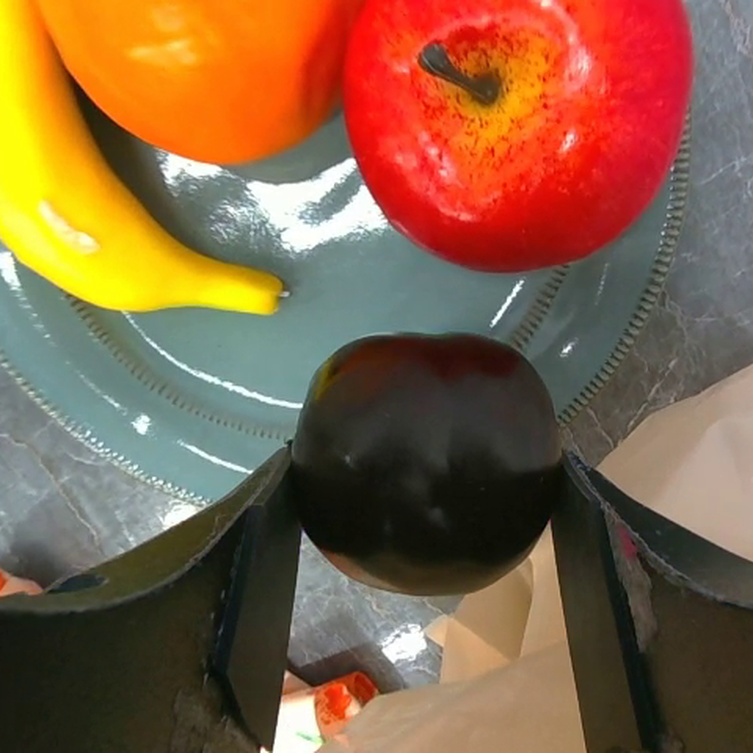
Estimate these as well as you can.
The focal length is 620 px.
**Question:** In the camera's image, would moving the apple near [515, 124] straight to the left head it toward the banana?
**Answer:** Yes

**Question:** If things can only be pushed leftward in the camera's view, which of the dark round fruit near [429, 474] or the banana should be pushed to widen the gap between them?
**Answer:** The banana

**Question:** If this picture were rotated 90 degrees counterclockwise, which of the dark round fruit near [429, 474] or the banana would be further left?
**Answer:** The banana

